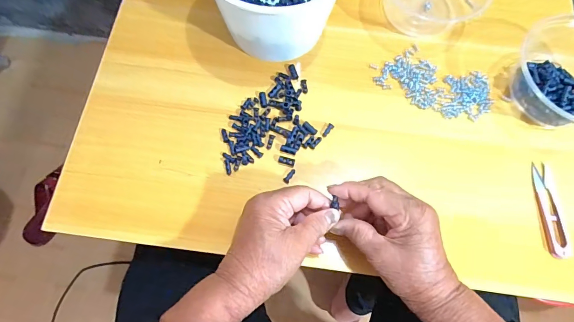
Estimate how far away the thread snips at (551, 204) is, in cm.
37.1
